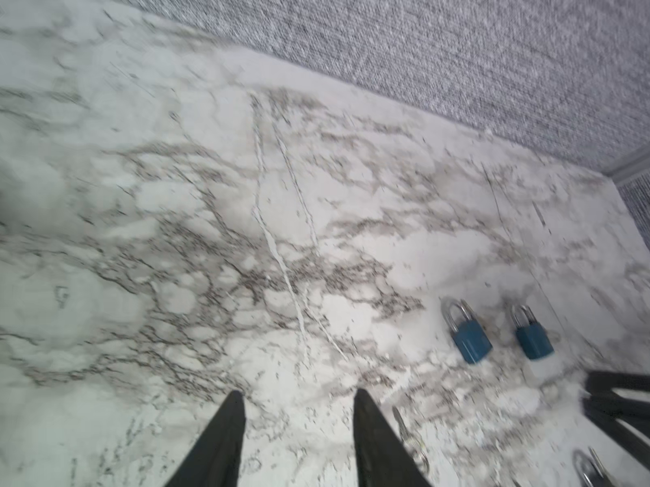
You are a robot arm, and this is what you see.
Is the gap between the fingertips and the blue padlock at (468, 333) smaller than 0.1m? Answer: No.
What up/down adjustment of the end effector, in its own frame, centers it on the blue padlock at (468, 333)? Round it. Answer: Down: 0.12m.
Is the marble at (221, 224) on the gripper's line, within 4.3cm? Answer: No.
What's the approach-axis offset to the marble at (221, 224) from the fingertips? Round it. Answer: 0.19m.
